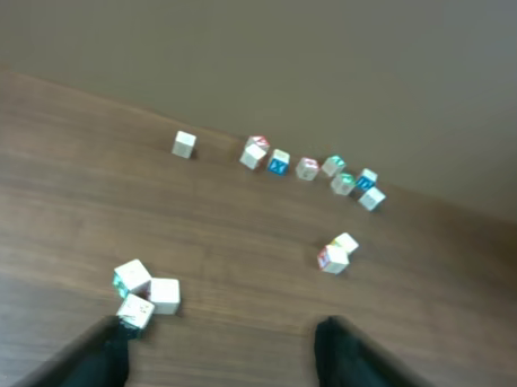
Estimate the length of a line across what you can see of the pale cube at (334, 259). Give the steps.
True span ≈ 4.2 cm
Opposite edges: (318, 259), (348, 259)
Span in pixels = 348 − 318 = 30 px
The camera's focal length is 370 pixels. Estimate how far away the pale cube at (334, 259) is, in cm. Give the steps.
Distance = focal length × true span / span in pixels = 370 × 4.2 / 30 = 51.8 cm
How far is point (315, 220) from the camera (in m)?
0.622
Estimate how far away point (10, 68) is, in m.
0.614
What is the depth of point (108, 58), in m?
0.603
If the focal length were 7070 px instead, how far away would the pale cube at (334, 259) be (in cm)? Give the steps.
Distance = focal length × true span / span in pixels = 7070 × 4.2 / 30 = 989.8 cm
